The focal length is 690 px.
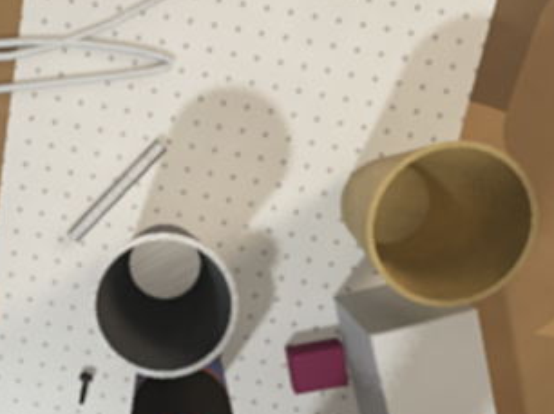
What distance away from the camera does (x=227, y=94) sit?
43.6cm

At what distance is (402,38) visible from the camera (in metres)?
0.45

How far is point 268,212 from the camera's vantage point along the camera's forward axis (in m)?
0.45

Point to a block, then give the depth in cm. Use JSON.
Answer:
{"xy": [317, 366], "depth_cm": 44.6}

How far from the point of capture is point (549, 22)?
1.516ft

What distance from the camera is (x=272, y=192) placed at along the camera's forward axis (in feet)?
1.47

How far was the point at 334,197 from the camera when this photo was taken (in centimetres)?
45.4

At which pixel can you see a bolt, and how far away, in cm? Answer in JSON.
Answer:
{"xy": [84, 385], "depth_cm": 43.6}

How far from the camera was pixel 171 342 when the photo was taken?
37.0 cm

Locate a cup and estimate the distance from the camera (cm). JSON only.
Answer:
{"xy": [163, 302], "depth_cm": 43.2}
